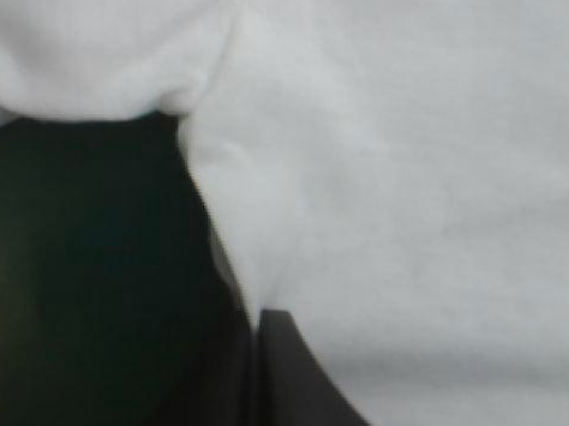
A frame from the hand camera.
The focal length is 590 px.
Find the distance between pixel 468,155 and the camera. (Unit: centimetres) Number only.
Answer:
13.2
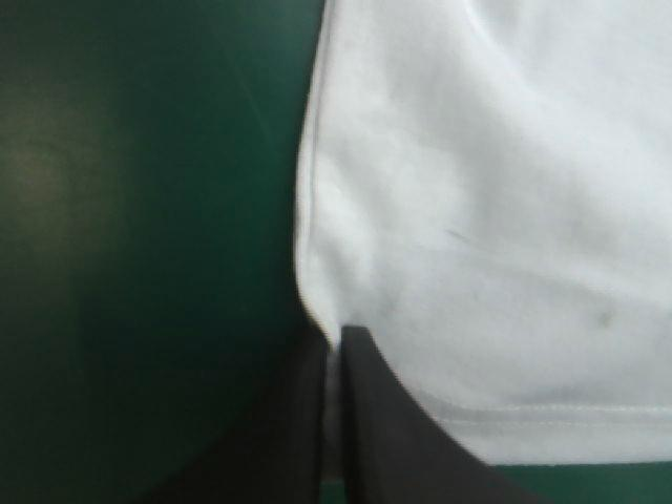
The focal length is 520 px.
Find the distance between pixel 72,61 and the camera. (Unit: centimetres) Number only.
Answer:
9.5
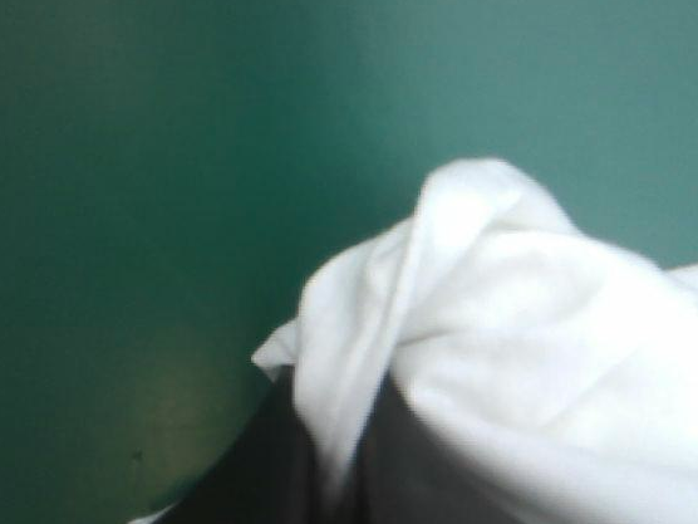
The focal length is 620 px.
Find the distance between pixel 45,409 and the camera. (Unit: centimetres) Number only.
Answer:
14.9
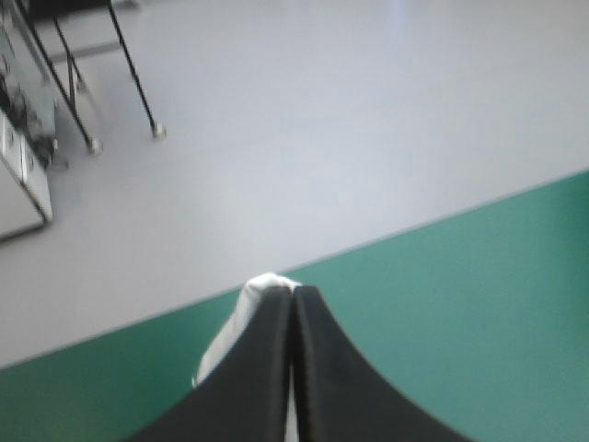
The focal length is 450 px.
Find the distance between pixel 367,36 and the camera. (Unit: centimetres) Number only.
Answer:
330.1
